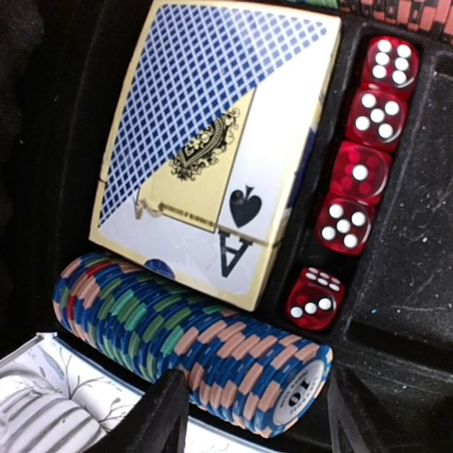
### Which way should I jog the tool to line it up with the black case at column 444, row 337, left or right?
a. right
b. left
a.

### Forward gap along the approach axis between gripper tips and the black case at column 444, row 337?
1.1 centimetres

